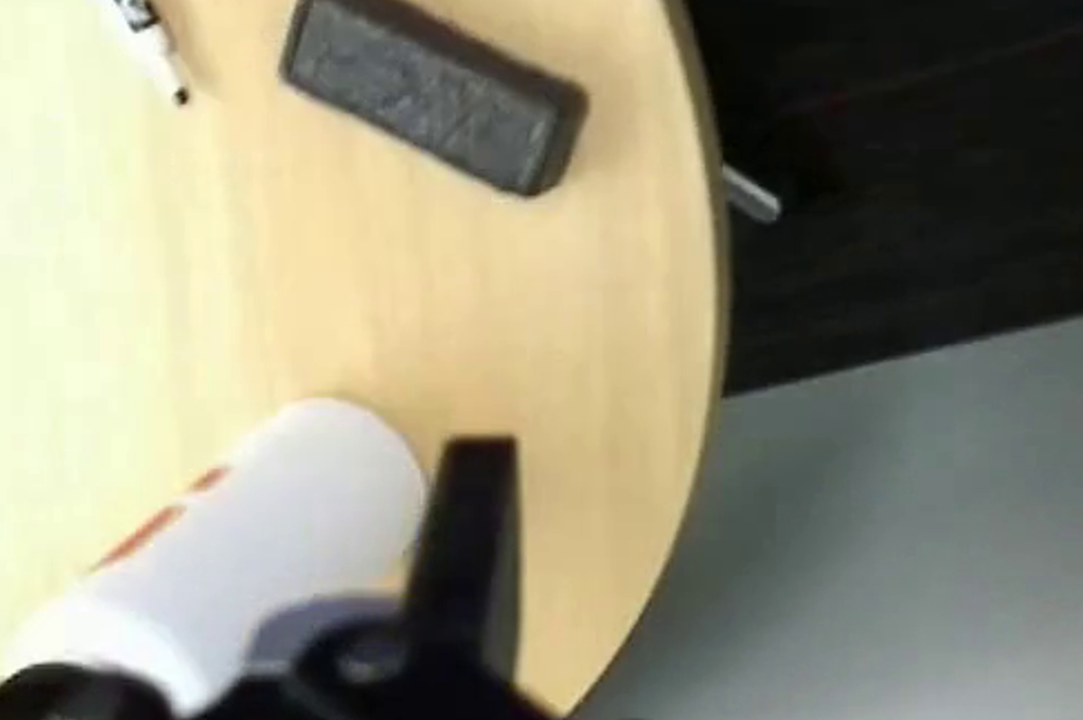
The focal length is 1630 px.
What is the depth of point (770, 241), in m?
1.502
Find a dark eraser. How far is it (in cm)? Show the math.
Pixel: (381, 61)
Edge pixels: (293, 16), (570, 153)
Size in the image = sqrt((570 - 293)^2 + (153 - 16)^2) = 309 px
True size: about 13.0 cm
Distance from the camera = focal length * true size / size in the image = 1630 * 13.0 / 309 = 68.6 cm
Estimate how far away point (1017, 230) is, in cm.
143.9
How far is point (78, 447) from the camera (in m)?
0.825
